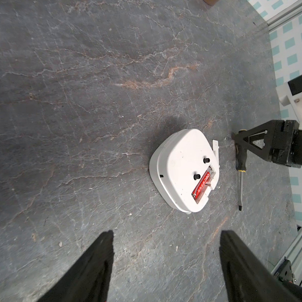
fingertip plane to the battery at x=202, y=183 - 0.120 m
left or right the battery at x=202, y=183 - right
